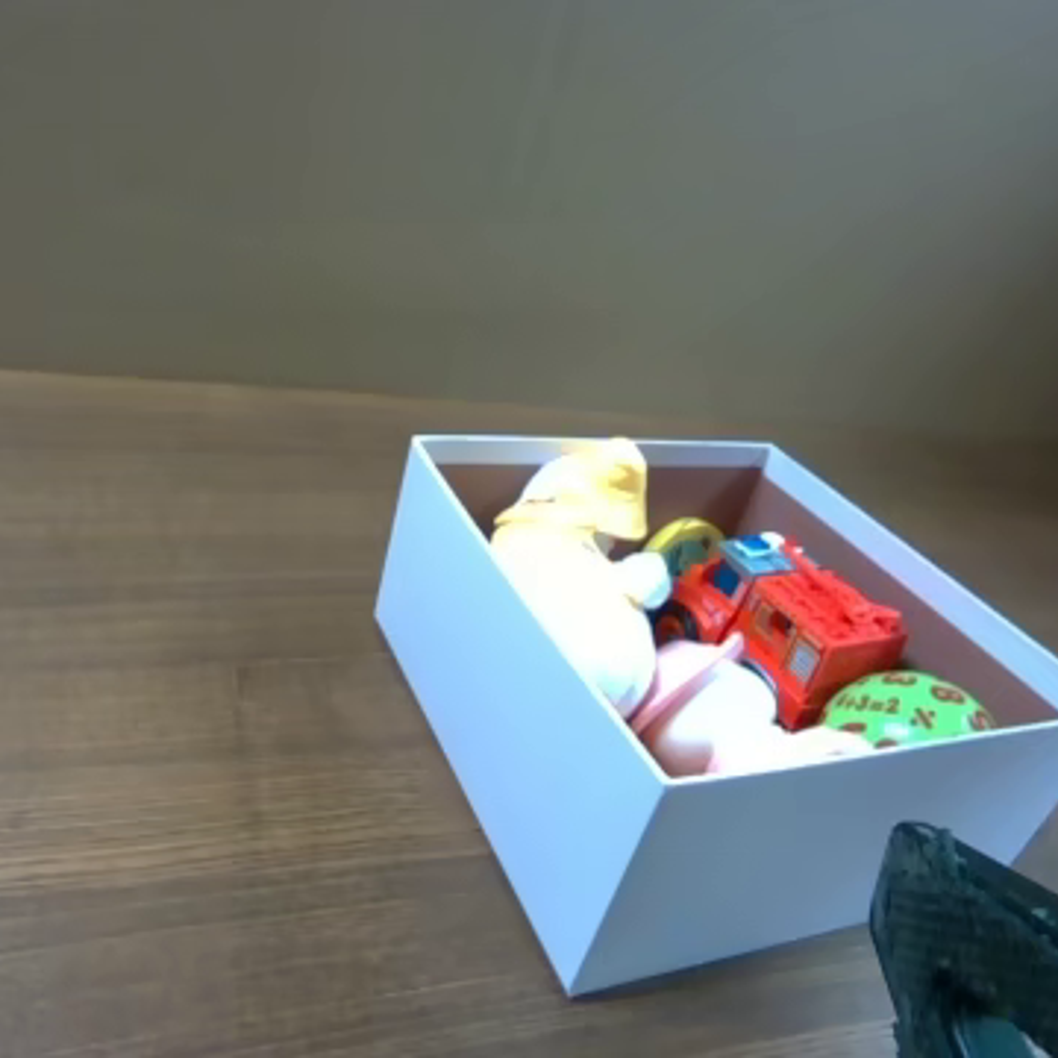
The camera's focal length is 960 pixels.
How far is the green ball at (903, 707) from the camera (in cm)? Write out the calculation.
Actual size ~ 5.0 cm
Endpoints: (823, 718), (972, 699)
Size in pixels = sqrt((972 - 823)**2 + (718 - 699)**2) = 150 px
Depth = focal length * actual size / size in pixels = 960 * 5.0 / 150 = 32.0 cm
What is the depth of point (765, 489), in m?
0.455
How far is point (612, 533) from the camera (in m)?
0.380
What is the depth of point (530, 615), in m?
0.294
